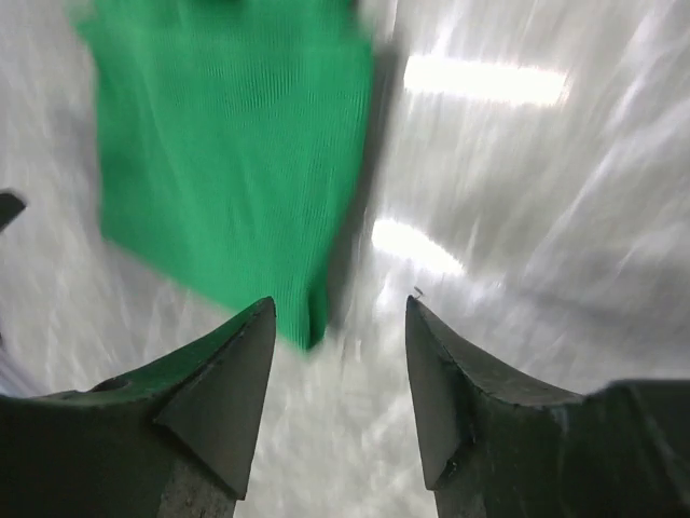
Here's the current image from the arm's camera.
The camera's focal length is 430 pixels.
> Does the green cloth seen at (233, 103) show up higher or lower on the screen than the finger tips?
higher
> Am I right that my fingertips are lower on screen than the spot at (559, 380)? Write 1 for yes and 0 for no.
0
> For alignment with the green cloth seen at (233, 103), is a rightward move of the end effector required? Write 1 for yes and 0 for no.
0
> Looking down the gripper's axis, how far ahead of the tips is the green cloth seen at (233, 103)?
about 10.4 cm
